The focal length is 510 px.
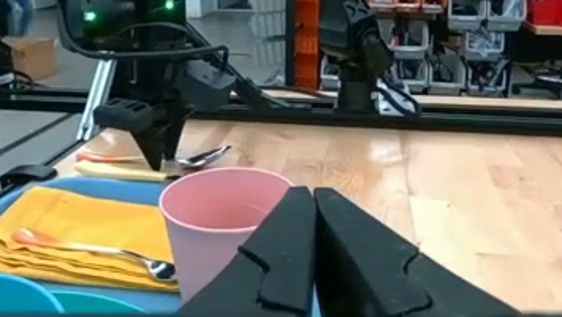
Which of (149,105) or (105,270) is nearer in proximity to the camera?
(105,270)

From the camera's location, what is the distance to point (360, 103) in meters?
0.745

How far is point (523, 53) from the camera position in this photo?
8.435 feet

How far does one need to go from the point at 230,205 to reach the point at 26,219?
24.5 centimetres

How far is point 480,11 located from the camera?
2.214 m

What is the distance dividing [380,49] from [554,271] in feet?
1.269

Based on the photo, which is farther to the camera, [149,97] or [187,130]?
[187,130]

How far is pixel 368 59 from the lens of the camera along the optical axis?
0.709 meters

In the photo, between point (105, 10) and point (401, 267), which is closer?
point (401, 267)

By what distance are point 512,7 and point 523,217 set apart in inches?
78.20

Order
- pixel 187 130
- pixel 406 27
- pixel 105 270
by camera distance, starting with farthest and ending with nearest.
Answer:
pixel 406 27, pixel 187 130, pixel 105 270

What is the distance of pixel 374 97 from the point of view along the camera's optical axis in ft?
2.462

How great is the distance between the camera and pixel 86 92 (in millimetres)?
845

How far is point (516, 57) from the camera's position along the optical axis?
101.48 inches

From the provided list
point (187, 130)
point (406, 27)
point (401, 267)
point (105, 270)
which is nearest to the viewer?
point (401, 267)

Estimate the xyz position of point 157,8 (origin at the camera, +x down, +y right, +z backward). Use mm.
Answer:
(-152, -126, -505)

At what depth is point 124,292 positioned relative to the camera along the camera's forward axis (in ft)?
1.310

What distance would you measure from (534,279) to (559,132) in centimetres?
36.5

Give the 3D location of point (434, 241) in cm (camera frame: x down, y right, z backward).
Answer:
(7.4, 13.7, -47.0)

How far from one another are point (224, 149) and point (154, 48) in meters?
0.184

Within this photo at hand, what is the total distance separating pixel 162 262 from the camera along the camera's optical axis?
42.3cm

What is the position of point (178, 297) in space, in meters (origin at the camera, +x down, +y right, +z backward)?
(0.104, -0.078, -0.393)

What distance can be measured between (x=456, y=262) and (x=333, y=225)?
1.274ft
